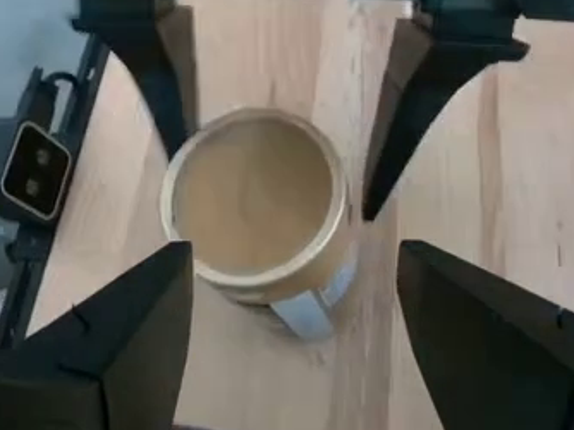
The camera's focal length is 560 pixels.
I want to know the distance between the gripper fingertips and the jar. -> 6.6 cm
